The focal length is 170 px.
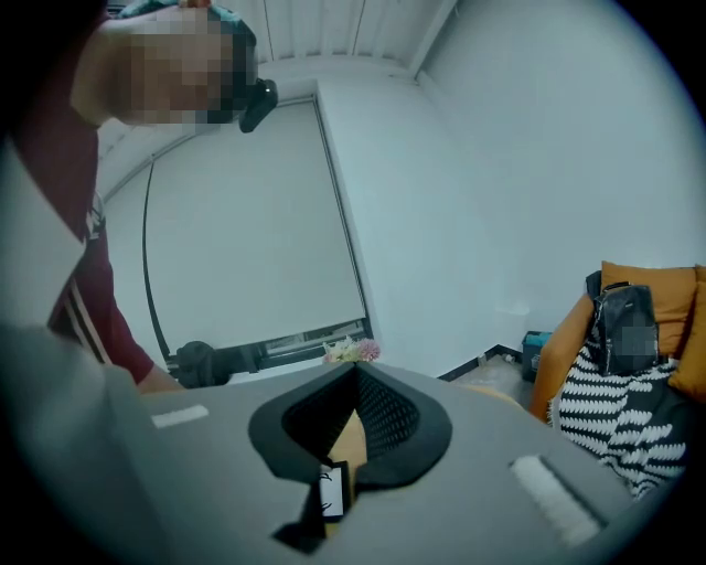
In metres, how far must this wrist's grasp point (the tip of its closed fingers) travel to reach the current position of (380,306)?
0.840

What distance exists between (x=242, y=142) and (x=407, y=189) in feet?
4.478

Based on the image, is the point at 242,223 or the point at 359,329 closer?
the point at 242,223

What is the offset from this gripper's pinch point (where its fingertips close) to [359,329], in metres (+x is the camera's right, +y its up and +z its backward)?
(0.039, -0.339, -1.182)

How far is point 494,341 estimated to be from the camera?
1090 millimetres

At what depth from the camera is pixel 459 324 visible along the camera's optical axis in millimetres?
1018

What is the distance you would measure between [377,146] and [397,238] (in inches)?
26.09

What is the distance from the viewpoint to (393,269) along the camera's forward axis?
94.2cm

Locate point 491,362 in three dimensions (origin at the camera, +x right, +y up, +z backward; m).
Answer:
(1.127, -0.684, -1.069)

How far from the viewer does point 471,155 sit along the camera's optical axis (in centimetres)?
101.4

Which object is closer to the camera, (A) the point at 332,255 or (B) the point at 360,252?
(B) the point at 360,252

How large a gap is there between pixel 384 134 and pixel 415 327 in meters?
1.327

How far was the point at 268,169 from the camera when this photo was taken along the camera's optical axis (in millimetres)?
1016

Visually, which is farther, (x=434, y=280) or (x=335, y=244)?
(x=335, y=244)

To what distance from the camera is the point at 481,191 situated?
1.048m

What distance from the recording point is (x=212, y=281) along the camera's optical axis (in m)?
0.953

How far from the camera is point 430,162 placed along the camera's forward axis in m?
0.997

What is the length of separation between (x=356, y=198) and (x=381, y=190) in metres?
0.164

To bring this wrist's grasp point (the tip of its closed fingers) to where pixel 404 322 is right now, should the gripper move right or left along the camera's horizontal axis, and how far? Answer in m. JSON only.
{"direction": "right", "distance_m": 0.299}

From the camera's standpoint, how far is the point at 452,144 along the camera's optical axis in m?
1.038

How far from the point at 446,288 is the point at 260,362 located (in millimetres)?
1430

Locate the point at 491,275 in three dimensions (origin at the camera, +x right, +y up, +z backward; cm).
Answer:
(103.8, 3.4, -106.5)

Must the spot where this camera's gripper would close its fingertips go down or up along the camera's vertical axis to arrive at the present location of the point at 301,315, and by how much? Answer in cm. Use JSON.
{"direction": "down", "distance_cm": 17.9}

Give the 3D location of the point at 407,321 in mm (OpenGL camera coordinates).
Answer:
(313, -250, -954)

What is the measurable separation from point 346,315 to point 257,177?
1.189 metres
